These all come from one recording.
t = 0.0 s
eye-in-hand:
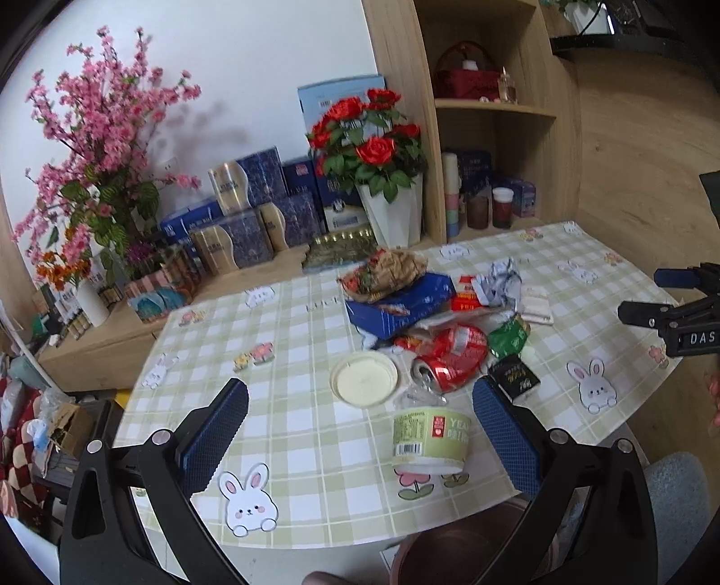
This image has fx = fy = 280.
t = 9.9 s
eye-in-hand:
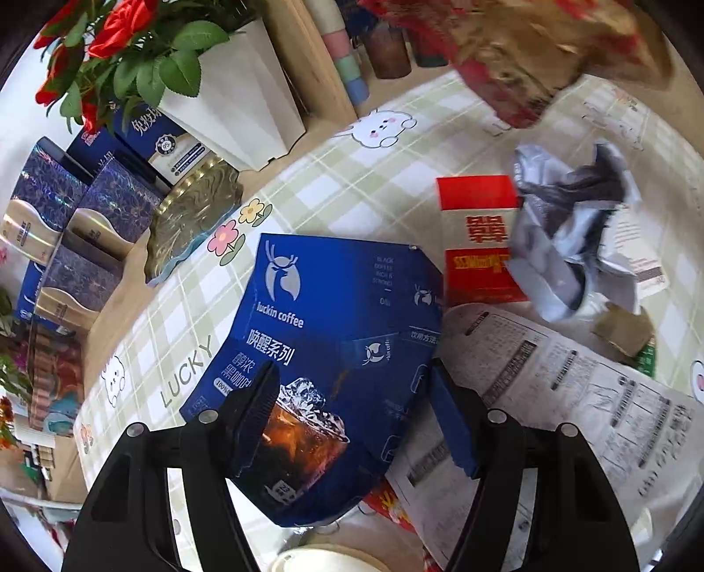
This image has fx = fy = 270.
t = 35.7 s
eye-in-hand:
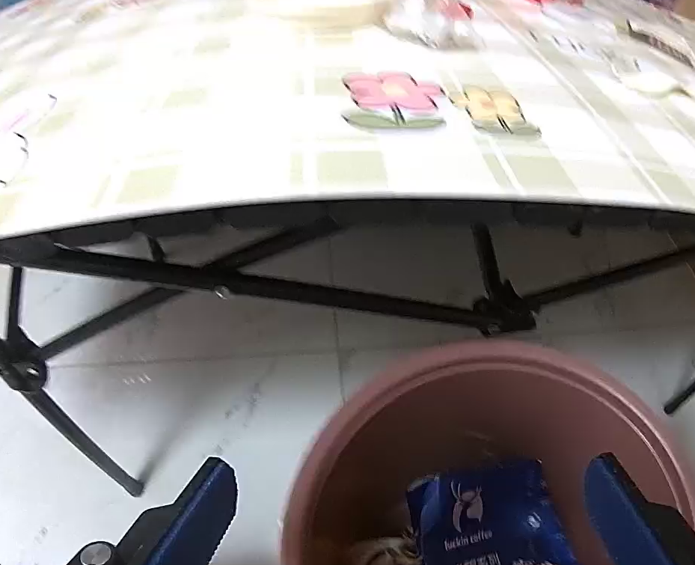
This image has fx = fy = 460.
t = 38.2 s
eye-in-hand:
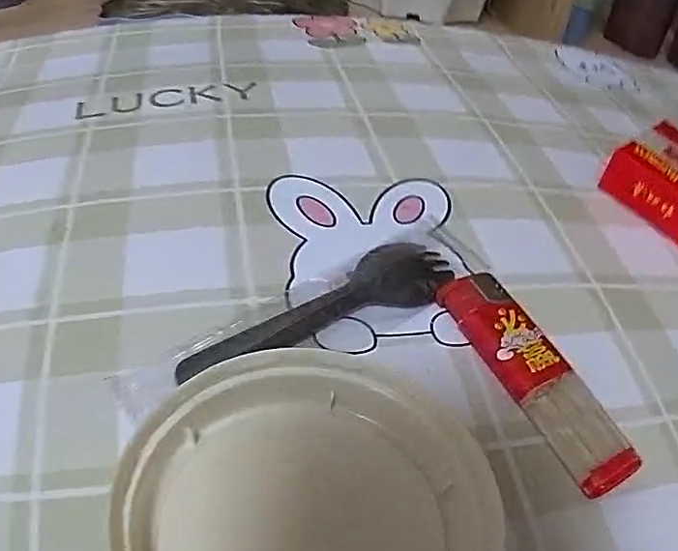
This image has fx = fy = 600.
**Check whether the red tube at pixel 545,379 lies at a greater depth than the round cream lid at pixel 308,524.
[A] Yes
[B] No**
A

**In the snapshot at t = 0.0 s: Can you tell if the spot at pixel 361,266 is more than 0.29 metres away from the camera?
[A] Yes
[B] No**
A

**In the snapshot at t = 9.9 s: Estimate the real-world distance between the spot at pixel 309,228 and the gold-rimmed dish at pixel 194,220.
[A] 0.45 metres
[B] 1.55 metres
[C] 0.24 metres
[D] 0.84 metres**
C

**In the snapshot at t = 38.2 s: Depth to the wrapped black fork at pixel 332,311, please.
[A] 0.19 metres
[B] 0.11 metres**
A

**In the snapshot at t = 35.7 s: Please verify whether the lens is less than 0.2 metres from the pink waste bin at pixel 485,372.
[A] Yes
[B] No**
B

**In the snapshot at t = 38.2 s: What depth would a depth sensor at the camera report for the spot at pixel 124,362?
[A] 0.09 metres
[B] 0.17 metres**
B

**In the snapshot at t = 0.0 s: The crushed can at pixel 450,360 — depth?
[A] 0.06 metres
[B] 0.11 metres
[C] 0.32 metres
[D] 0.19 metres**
C

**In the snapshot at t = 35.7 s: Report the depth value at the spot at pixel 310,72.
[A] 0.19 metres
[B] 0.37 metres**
A

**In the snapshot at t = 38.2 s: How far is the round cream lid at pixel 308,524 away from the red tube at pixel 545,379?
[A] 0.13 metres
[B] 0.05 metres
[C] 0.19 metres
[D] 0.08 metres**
D

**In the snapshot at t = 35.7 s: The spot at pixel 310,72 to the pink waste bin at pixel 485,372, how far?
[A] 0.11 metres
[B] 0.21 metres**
B

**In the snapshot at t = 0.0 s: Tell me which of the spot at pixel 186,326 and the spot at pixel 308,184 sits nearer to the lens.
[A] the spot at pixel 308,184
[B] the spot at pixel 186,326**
B

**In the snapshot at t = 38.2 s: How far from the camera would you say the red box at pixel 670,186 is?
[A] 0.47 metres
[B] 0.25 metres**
B

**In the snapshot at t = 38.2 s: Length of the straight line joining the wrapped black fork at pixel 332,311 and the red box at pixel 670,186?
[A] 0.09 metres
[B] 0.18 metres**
B

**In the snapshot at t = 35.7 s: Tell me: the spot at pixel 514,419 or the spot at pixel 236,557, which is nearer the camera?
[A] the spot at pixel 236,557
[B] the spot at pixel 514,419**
B

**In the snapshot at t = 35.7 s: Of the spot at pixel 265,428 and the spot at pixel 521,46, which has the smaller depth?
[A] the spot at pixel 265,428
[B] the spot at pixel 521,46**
B

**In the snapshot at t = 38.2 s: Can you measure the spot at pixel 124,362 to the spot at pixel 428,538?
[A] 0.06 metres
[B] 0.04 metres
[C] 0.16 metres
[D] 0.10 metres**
D

